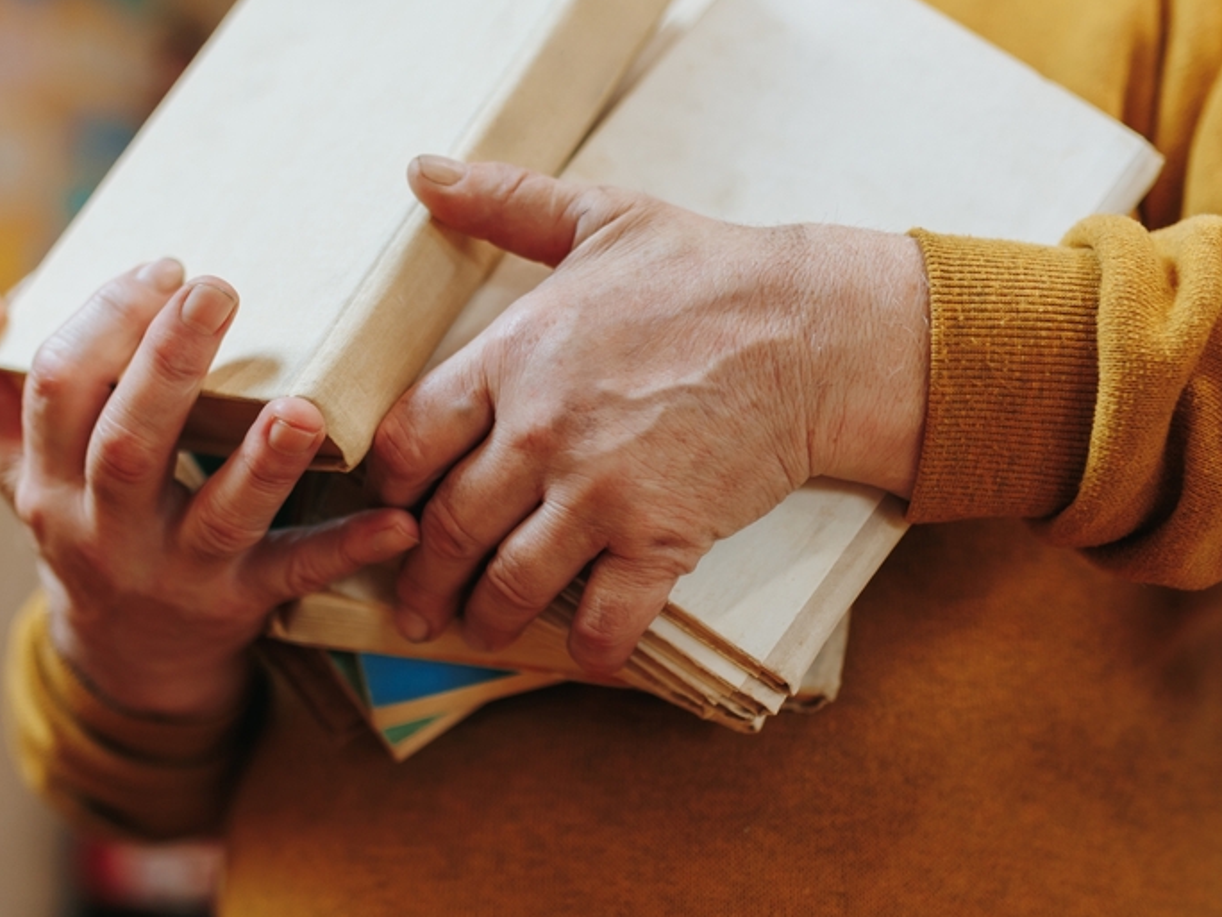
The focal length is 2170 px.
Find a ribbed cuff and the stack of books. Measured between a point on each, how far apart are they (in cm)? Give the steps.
Ribbed cuff: pixel (1006, 378), depth: about 60.2 cm
Stack of books: pixel (536, 97), depth: about 65.6 cm
Difference in the image plane: about 15.6 cm
Depth difference = 65.6 - 60.2 = 5.4 cm
Straight-line distance = sqrt(difference in the image plane^2 + depth difference^2) = sqrt(15.6^2 + 5.4^2) = 16.5 cm
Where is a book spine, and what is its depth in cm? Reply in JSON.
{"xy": [508, 136], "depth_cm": 64.8}
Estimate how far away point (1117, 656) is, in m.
0.71
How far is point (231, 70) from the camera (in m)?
0.73
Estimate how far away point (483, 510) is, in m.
0.61
